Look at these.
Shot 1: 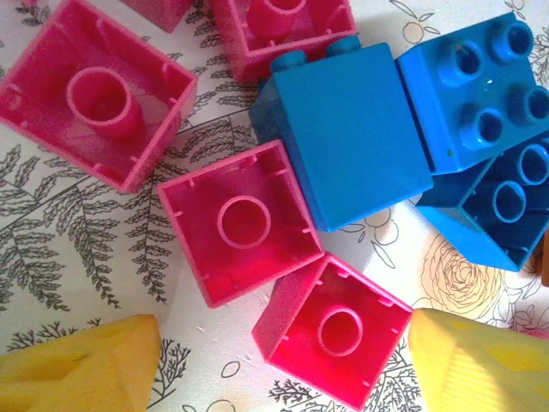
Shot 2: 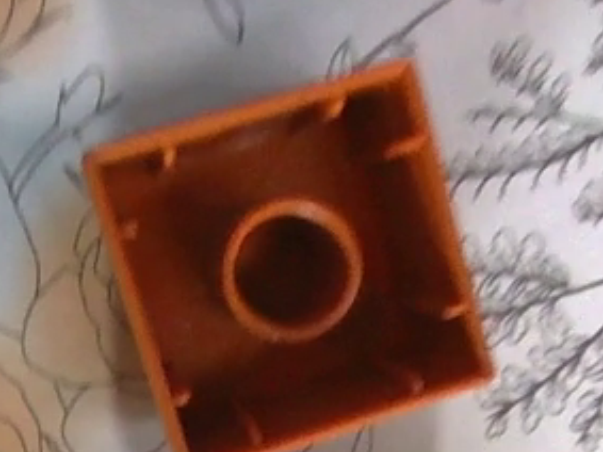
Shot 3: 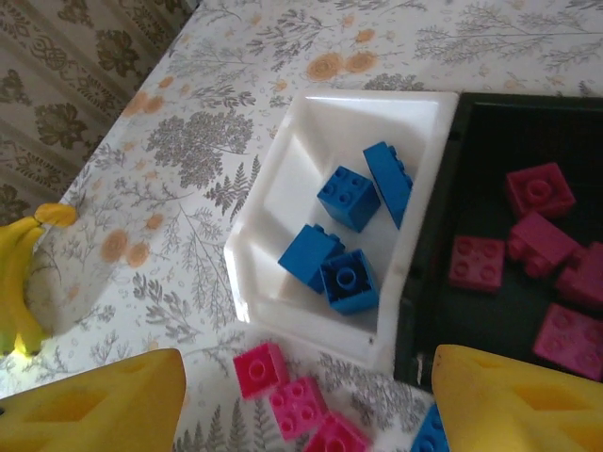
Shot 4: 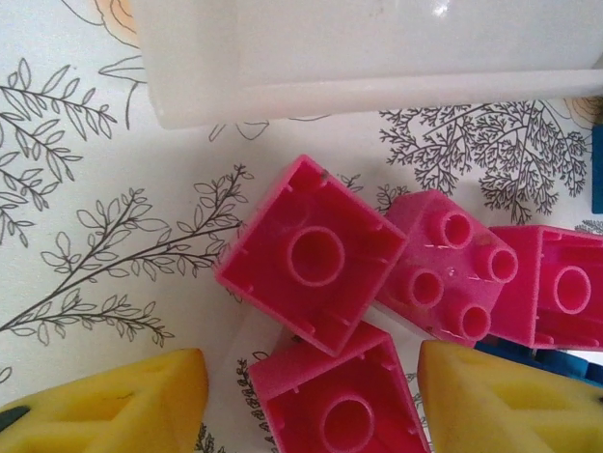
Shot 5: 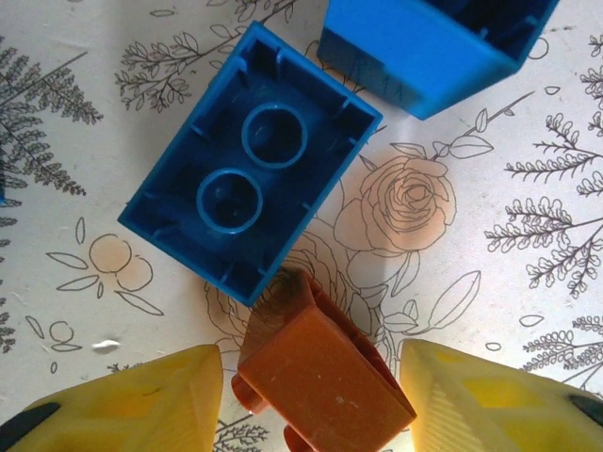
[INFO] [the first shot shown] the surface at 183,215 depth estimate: 9.4 cm.
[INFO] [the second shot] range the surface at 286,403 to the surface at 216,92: 3.7 cm.
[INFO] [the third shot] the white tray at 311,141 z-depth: 30.4 cm.
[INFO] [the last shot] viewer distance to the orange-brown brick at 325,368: 6.8 cm.
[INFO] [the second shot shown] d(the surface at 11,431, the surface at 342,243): 4.5 cm.
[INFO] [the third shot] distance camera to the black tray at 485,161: 26.8 cm.
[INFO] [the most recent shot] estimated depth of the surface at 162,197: 8.0 cm.
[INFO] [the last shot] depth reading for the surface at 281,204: 8.2 cm.
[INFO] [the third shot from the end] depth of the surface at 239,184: 37.7 cm.
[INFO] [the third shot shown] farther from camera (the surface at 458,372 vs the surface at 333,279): The surface at 333,279.
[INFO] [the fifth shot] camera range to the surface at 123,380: 7.3 cm.
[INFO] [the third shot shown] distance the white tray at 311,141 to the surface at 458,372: 24.8 cm.
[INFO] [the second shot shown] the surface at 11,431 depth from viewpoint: 9.2 cm.
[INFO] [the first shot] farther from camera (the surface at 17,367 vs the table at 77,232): The table at 77,232.
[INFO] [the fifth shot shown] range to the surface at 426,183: 9.8 cm.
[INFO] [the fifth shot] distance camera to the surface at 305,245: 9.7 cm.
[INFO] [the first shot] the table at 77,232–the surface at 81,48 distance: 4.8 cm.
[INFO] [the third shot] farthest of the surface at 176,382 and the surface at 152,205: The surface at 152,205.
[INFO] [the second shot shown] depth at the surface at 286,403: 9.1 cm.
